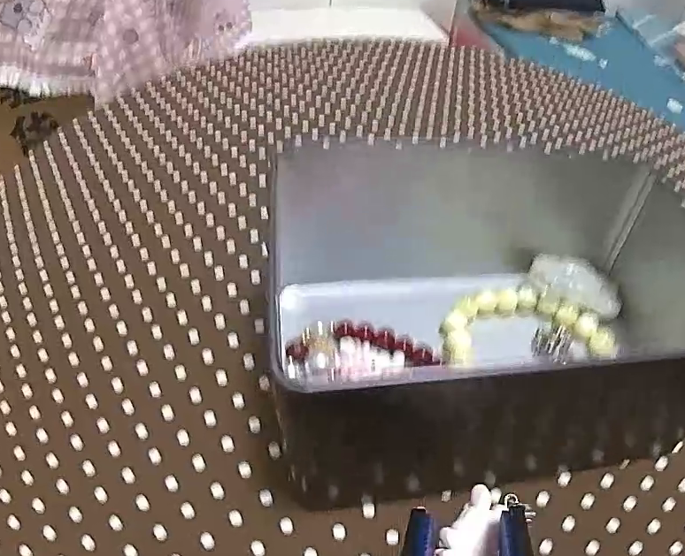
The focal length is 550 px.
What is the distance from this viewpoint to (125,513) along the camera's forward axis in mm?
161

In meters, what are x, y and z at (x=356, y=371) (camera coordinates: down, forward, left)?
(0.033, 0.195, -0.005)

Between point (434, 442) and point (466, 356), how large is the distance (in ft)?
0.216

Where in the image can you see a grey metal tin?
(468, 416)

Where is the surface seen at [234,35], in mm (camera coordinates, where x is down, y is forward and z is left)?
(-612, 1275, 294)

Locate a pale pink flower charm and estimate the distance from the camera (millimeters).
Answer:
(468, 549), 120 millimeters

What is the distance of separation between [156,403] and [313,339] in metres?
0.064

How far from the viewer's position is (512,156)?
0.605ft

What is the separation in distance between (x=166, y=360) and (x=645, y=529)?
0.189 m

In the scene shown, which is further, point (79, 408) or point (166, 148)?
point (166, 148)

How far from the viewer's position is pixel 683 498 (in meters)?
0.161

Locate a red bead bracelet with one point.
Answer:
[364, 334]

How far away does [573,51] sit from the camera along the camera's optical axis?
1.303 m

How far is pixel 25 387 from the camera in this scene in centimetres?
19.6

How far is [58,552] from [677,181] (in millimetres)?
398

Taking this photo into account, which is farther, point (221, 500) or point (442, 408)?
point (221, 500)

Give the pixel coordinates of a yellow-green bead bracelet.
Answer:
(522,323)

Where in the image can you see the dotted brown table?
[70,416]

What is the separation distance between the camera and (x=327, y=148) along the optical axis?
175mm

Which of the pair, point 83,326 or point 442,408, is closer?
point 442,408

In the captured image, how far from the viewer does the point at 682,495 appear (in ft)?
0.533

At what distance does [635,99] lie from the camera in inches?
44.50
